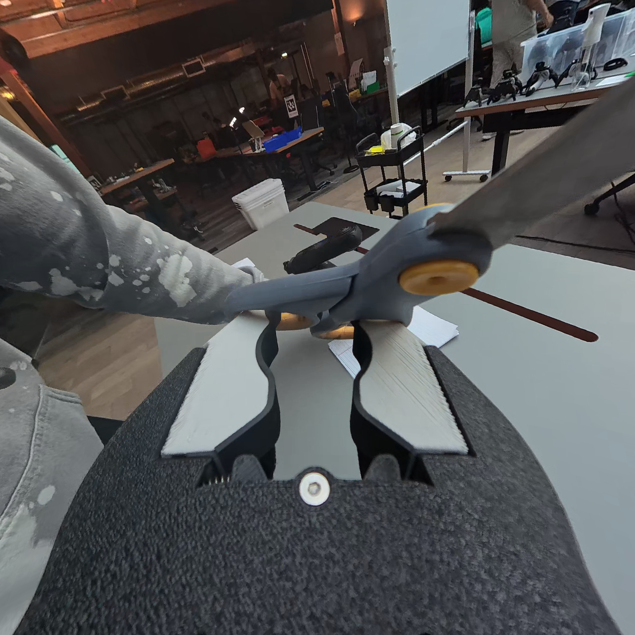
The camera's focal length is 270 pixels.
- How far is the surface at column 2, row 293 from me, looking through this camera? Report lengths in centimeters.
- The surface at column 2, row 293 has a depth from the camera of 354.7 cm.
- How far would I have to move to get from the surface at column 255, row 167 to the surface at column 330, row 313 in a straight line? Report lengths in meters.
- A string stretched from the surface at column 255, row 167 to the surface at column 330, row 313 would measure 5.458 m.
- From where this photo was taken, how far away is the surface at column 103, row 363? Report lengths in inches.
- The camera is separated from the surface at column 103, row 363 by 87.7 in.
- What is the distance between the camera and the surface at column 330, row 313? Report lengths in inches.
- The surface at column 330, row 313 has a depth from the camera of 4.3 in.
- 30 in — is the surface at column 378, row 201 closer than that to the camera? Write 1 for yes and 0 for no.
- 0
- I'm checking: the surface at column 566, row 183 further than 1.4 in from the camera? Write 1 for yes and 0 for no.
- 1
